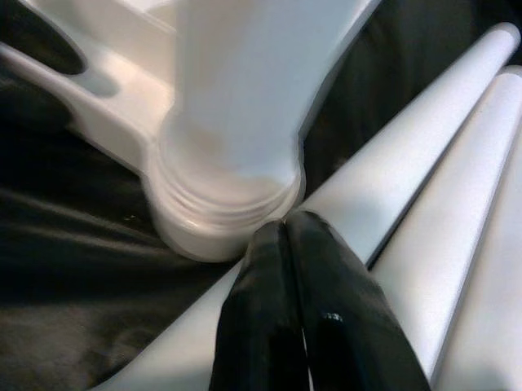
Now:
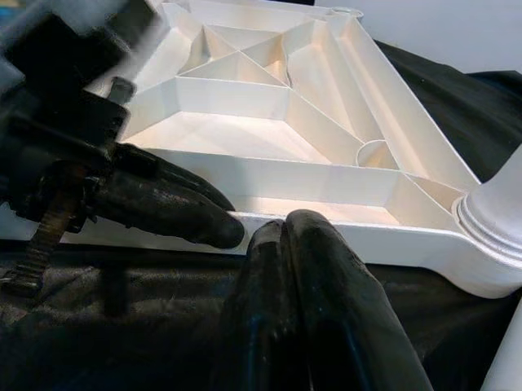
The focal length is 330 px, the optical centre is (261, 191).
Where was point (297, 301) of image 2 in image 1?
on the gripper
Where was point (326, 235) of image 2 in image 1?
on the gripper
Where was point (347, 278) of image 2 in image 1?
on the gripper
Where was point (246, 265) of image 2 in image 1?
on the gripper
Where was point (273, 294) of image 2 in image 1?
on the gripper
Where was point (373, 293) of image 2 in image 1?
on the gripper
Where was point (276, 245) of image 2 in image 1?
on the gripper
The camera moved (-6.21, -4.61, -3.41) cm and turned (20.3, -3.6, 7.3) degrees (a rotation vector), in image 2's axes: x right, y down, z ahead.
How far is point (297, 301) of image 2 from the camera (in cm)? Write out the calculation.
Match in image 1: it moves with the camera, so can't triangulate
Estimated depth: about 6.3 cm
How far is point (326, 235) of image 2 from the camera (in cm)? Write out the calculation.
Match in image 1: it moves with the camera, so can't triangulate
Estimated depth: about 7.4 cm
